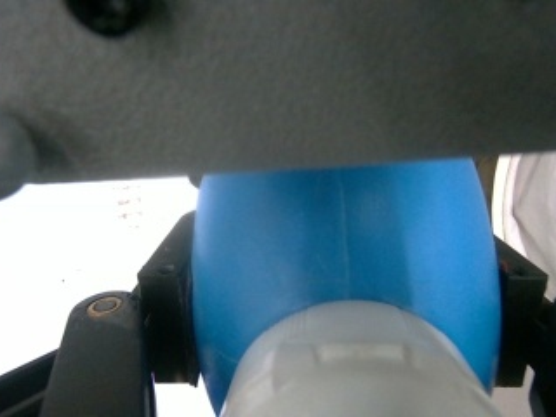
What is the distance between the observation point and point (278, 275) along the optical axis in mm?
67

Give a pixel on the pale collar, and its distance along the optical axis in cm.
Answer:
[353, 365], 5.2 cm

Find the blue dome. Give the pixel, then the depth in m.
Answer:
(344,278), 0.066 m

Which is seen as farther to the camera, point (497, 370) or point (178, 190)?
point (178, 190)

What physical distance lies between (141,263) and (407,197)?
0.296m

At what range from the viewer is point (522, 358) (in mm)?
77

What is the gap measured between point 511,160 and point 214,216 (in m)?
0.392

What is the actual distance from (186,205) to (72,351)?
0.856ft

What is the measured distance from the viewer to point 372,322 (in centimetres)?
6.0

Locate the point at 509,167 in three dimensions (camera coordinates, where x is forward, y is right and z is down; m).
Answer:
(0.374, 0.235, -0.041)

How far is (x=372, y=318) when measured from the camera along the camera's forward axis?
0.061 meters

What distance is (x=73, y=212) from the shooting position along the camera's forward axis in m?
0.318

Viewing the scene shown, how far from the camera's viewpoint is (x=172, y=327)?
7.7 cm

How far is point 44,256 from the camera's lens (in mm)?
324

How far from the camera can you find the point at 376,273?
0.066 metres

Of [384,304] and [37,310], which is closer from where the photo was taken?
[384,304]

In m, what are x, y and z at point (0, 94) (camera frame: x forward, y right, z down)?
(0.038, -0.027, -0.011)

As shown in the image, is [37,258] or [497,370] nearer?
[497,370]

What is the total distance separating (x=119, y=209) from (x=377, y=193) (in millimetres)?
293
